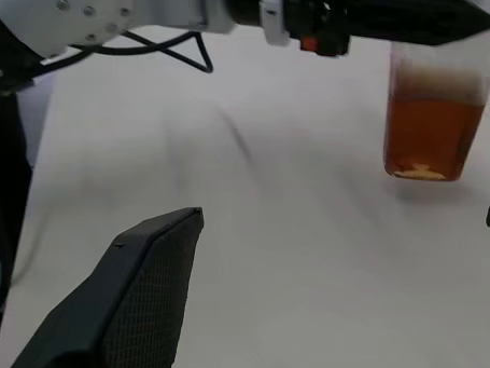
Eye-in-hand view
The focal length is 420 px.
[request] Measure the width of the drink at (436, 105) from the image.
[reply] 5.5 centimeters.
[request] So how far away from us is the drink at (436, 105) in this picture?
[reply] 25.6 centimeters.
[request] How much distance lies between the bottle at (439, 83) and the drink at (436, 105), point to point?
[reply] 1.6 centimeters.
